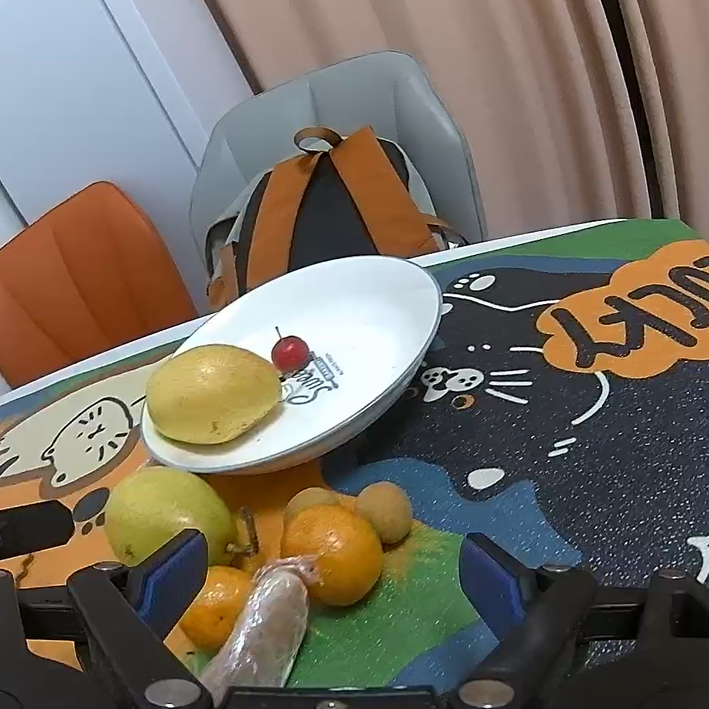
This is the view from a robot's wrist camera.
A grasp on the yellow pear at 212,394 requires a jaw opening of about 8.5 centimetres.
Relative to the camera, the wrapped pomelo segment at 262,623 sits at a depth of 19.4 centimetres.
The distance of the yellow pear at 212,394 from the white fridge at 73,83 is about 102.0 centimetres.
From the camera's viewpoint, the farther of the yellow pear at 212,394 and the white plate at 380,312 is the white plate.
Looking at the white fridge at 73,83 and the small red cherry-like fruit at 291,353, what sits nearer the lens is the small red cherry-like fruit.
